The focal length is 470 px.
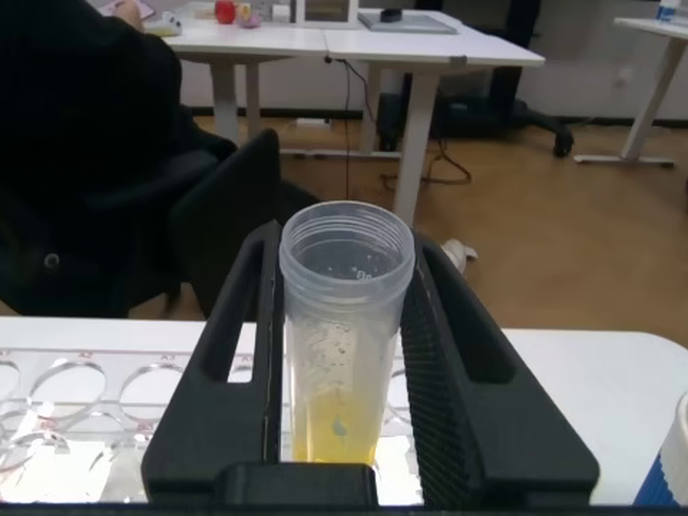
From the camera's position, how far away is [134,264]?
1.926ft

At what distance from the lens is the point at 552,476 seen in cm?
7.6

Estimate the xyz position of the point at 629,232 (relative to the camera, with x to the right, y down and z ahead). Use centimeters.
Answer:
(116.3, -10.2, 199.9)

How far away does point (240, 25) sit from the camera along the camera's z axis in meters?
1.510

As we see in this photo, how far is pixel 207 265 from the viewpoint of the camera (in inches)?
26.08

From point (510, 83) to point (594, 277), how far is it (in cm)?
149.0

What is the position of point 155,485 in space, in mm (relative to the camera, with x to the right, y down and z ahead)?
(-30, 37, 72)

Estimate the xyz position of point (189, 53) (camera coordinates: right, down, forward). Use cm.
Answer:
(-41.8, -55.3, 122.9)

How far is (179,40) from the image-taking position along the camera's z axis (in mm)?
1224

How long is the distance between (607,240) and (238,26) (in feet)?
5.248

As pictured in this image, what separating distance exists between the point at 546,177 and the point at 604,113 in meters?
1.197

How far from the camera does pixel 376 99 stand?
7.607ft

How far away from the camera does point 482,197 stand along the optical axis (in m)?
2.178

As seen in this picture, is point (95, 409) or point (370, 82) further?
point (370, 82)

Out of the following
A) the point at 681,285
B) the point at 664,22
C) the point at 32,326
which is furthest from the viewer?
the point at 664,22

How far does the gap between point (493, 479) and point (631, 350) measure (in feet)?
1.014

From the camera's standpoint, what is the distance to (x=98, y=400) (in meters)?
0.244

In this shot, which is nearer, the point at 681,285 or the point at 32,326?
the point at 32,326

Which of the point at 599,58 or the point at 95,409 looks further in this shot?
the point at 599,58

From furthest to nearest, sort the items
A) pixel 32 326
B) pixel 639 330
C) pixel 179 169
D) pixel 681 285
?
pixel 681 285 > pixel 639 330 > pixel 179 169 > pixel 32 326

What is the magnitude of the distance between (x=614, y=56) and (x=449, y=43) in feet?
7.198

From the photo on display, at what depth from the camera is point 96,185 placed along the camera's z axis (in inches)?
23.69

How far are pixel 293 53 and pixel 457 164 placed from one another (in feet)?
4.783
